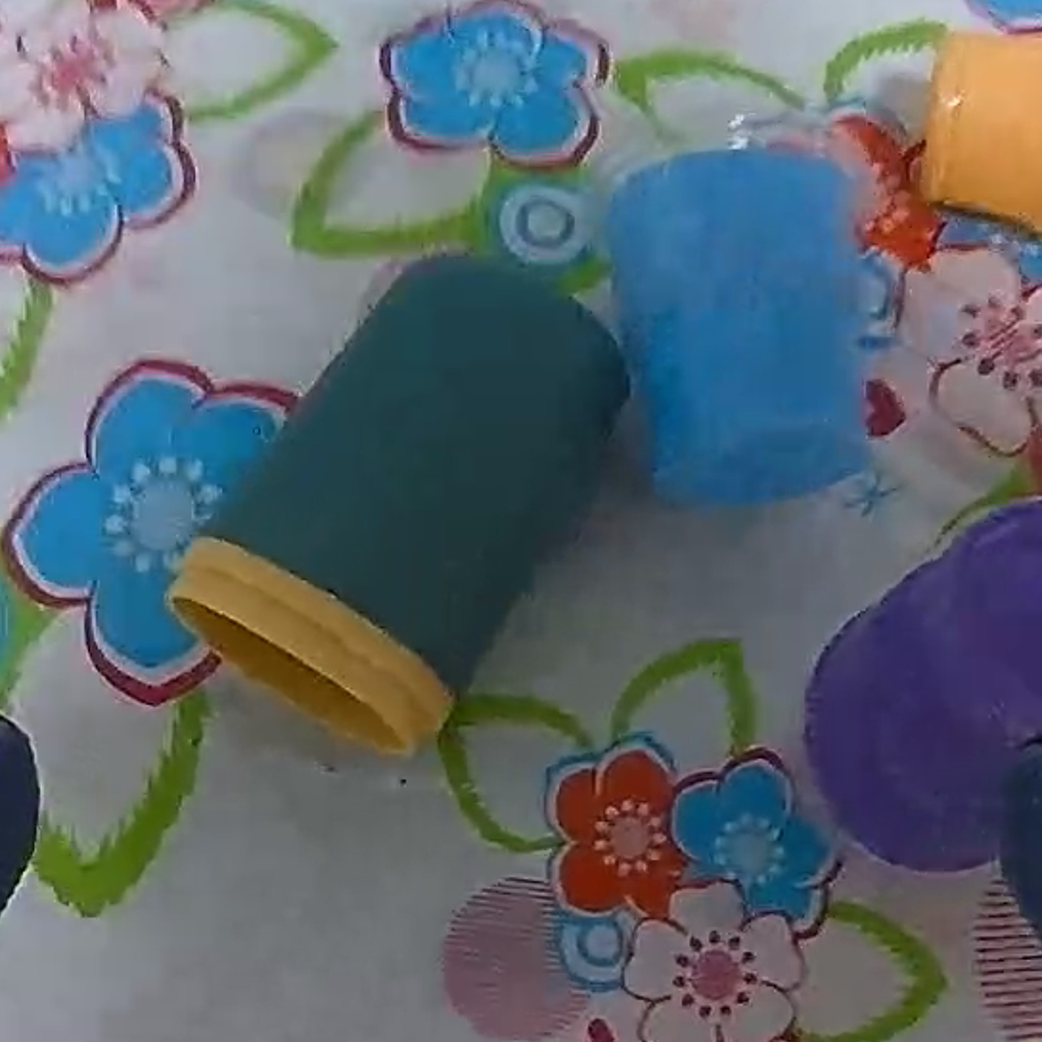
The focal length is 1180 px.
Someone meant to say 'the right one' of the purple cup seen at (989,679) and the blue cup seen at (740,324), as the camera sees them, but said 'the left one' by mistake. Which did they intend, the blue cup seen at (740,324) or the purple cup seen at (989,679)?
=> the purple cup
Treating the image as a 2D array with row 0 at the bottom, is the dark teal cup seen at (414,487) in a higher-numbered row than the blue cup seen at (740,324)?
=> no
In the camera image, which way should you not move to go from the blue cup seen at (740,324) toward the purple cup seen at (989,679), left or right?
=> left
